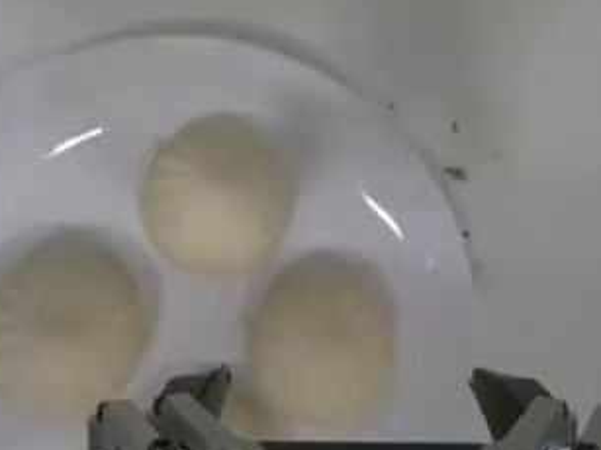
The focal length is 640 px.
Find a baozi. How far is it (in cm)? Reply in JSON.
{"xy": [214, 190], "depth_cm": 33.5}
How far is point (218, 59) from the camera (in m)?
0.324
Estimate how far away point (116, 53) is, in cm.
31.2
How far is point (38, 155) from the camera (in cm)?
31.0
